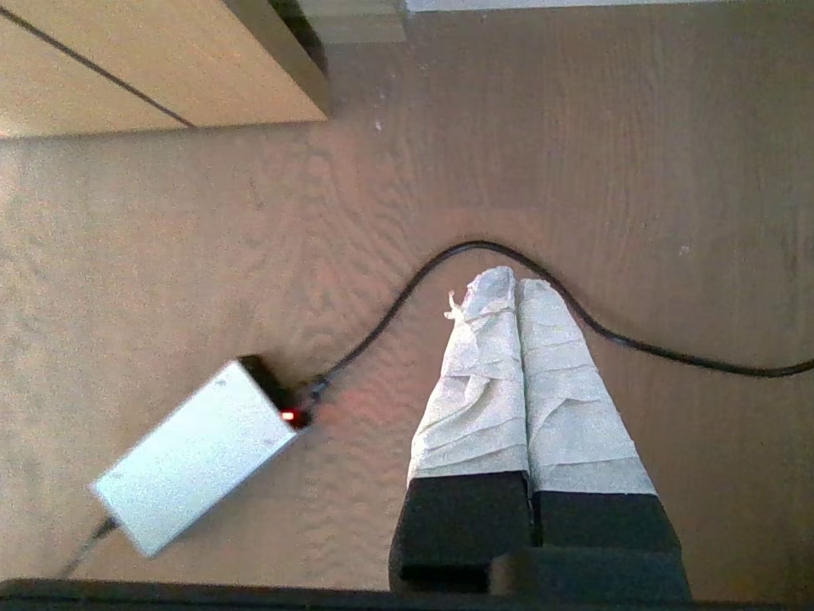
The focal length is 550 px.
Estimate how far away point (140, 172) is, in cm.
63.1
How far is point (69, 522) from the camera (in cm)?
63.4
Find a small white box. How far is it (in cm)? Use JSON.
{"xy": [225, 431], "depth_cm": 56.2}
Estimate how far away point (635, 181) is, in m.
0.59
